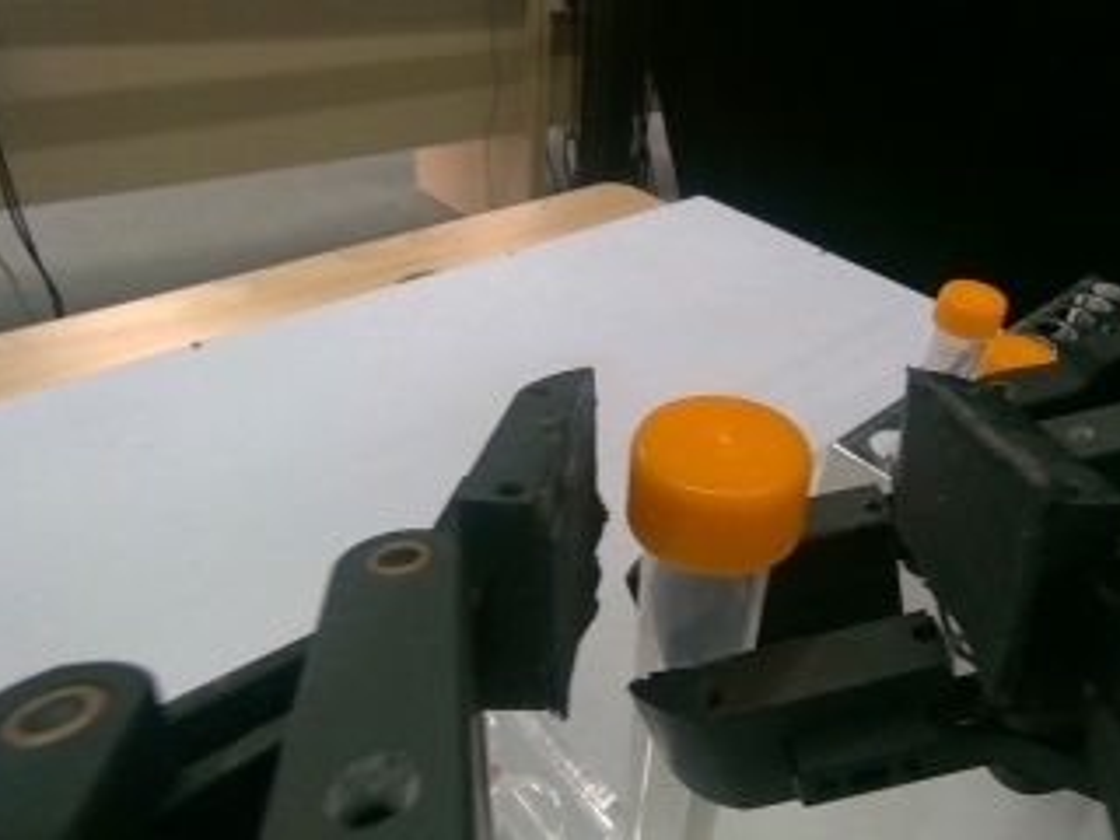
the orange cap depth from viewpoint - 3 in
